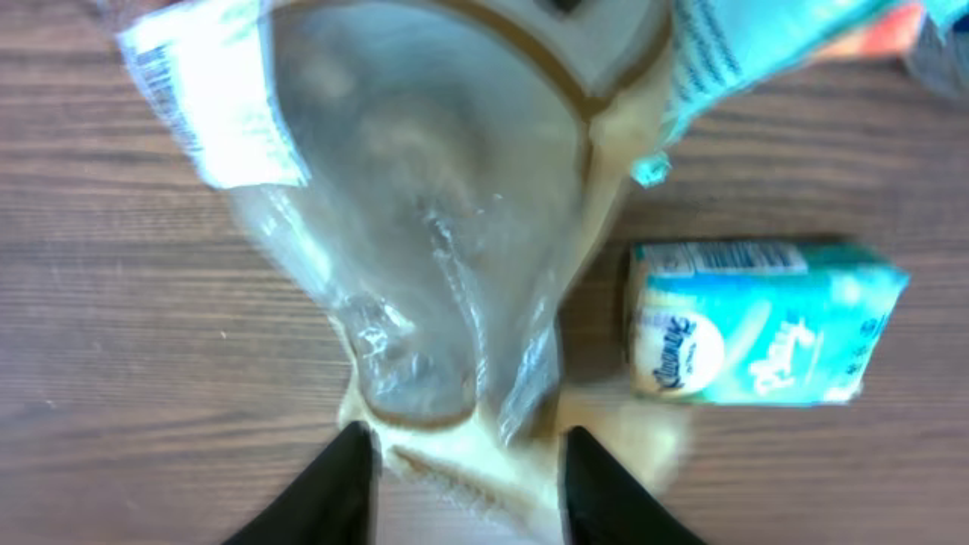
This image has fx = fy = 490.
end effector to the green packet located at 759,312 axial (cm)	5.4
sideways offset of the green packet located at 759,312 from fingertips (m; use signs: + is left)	-0.082
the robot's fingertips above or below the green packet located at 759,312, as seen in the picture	below
